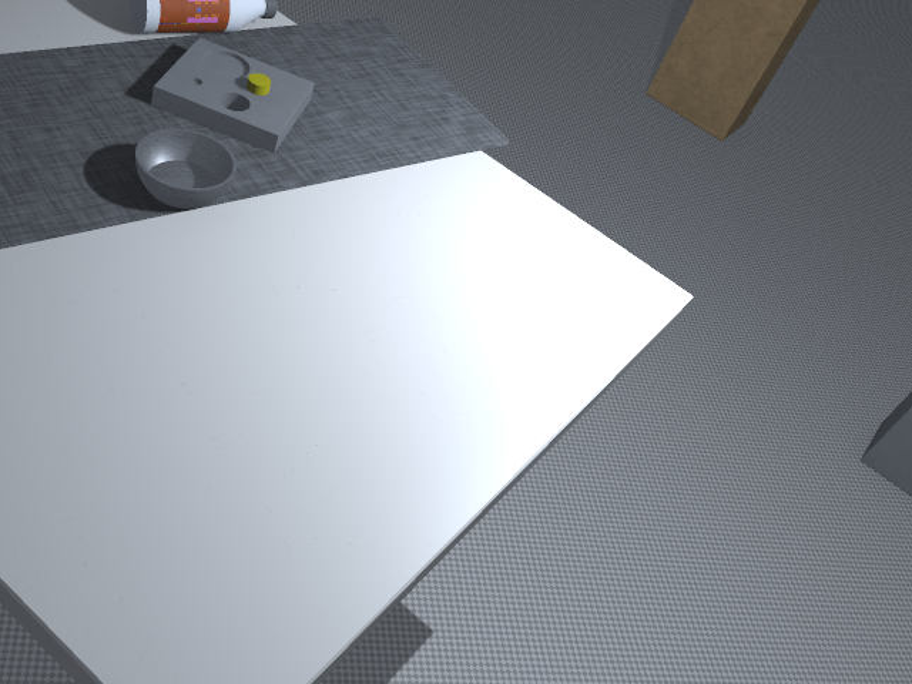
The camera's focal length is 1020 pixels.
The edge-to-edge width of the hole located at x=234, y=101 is 1.3 inches.
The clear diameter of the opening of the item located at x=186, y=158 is 3.5 inches.
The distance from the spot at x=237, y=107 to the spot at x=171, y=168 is 5.5 inches.
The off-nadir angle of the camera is 48°.
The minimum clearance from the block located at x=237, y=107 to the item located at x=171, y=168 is 2.4 inches.
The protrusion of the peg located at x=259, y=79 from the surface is 0.5 inches.
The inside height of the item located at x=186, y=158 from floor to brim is 1.1 inches.
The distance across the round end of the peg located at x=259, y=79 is 1.0 inches.
